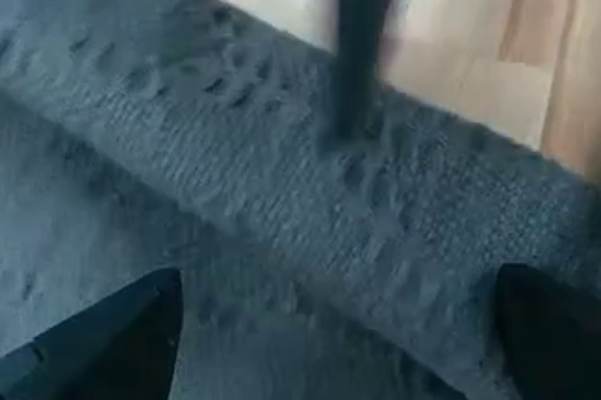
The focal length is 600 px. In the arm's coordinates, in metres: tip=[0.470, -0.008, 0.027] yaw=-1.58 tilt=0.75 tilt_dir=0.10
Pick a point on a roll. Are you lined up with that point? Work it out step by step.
Roll: pixel (436, 180)
Where the gripper would land, going straight down: (348, 300)
Gap right in the picture ~ 0.017 m
Gap up in the picture ~ 0.019 m
Picture right, in the arm's axes = (cos(yaw), sin(yaw)) = (cos(-1.58), sin(-1.58)) = (-0.009, -1.000)
Picture up, in the arm's axes = (-sin(yaw), cos(yaw)) = (1.000, -0.009)
Move = gap right * picture right + gap up * picture up = 0.017 * (-0.009, -1.000) + 0.019 * (1.000, -0.009) = (0.019, -0.017) m
Goal = tip + move = (0.470, -0.008) + (0.019, -0.017) = (0.489, -0.025) m
Distance to move = sqrt(0.019**2 + (-0.017)**2) = 0.025 m
Lined up (within 0.02 m)? 0.025 >= 0.02, so no
